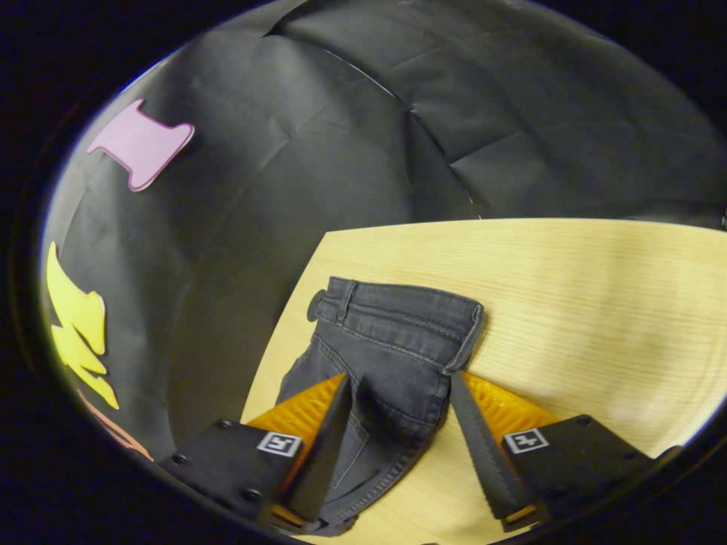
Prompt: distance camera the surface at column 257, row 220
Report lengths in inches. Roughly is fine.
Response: I'd estimate 18 inches.

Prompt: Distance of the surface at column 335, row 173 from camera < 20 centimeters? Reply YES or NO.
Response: NO

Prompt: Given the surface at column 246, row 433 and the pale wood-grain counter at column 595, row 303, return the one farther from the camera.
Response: The pale wood-grain counter at column 595, row 303, I'd say.

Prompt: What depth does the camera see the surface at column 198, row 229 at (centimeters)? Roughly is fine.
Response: Maybe 38 centimeters.

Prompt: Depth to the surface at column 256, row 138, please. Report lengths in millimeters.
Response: I'd say 403 millimeters.

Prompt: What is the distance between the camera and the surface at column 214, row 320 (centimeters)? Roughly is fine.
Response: I'd say 41 centimeters.

